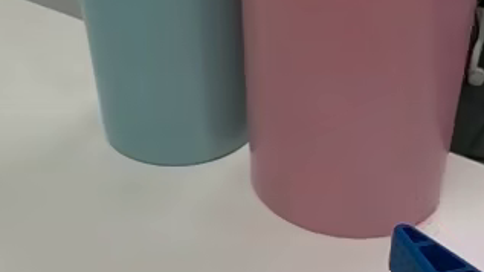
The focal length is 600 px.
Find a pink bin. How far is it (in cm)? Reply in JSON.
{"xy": [358, 29], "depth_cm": 35.0}
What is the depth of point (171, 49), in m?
0.47
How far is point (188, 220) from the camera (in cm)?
46.2
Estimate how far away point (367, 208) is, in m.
0.41
